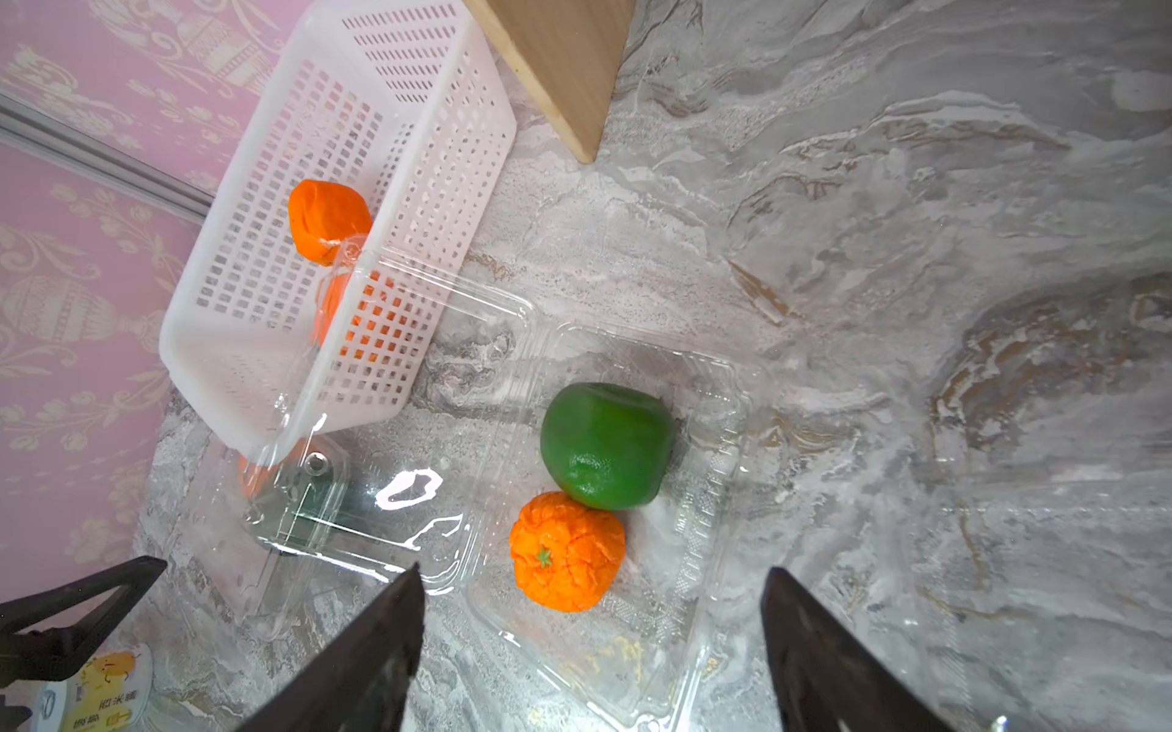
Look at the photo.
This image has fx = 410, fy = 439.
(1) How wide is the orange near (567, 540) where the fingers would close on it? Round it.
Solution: I'd put it at 0.06 m.
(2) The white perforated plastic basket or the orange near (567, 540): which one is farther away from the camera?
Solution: Looks like the white perforated plastic basket.
